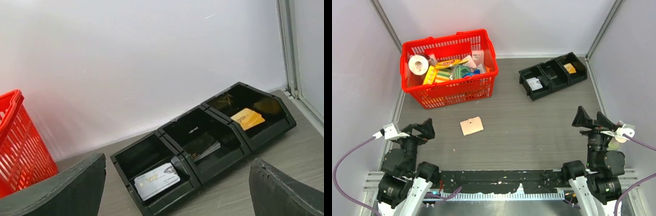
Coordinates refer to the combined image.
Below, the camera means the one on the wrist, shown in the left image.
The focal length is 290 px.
(1) Would you say the black three-part tray at (173, 198) is left or right of the gripper?
Solution: left
(2) How much reach is still needed along the approach axis to get level with the black three-part tray at (173, 198)? Answer in centimeters.
Solution: approx. 15.5 cm
